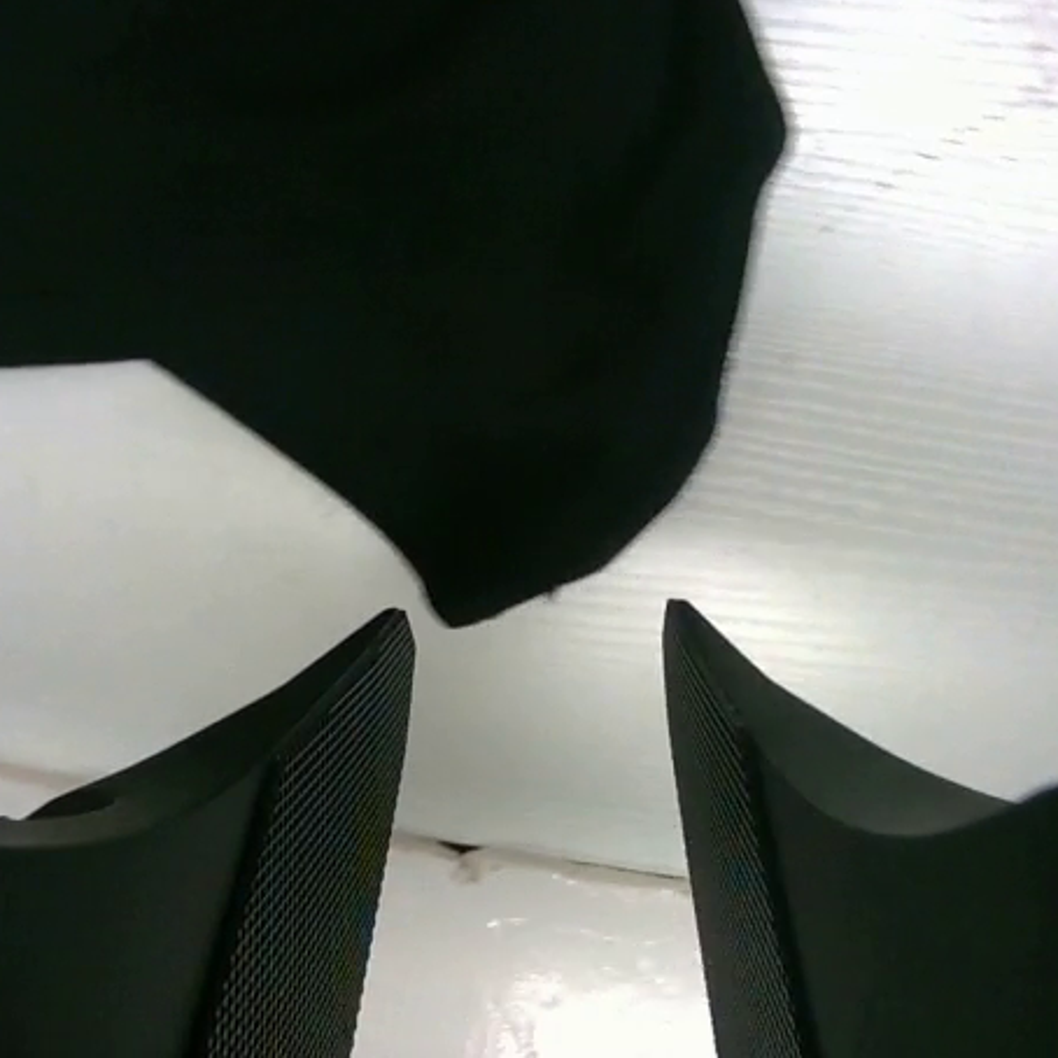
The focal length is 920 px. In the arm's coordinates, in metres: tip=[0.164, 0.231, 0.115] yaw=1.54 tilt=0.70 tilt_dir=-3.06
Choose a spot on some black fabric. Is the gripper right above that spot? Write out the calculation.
Black fabric: pixel (418, 196)
Spot straight below the gripper: (584, 513)
Gap right in the image ~ -0.041 m
Gap up in the image ~ 0.083 m
Image right, in the arm's axes = (cos(yaw), sin(yaw)) = (cos(1.54), sin(1.54)) = (0.031, 1.000)
Image up, in the arm's axes = (-sin(yaw), cos(yaw)) = (-1.000, 0.031)
Move = gap right * image right + gap up * image up = -0.041 * (0.031, 1.000) + 0.083 * (-1.000, 0.031) = (-0.084, -0.038) m
New position = tip + move = (0.164, 0.231) + (-0.084, -0.038) = (0.080, 0.193) m
Distance to move = sqrt((-0.084)**2 + (-0.038)**2) = 0.092 m
Lined up (within 0.02 m)? 0.092 >= 0.02, so no
